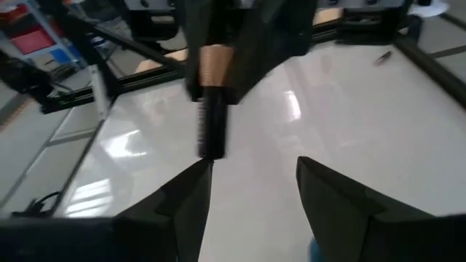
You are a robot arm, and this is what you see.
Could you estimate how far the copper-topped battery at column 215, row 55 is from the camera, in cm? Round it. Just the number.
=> 10
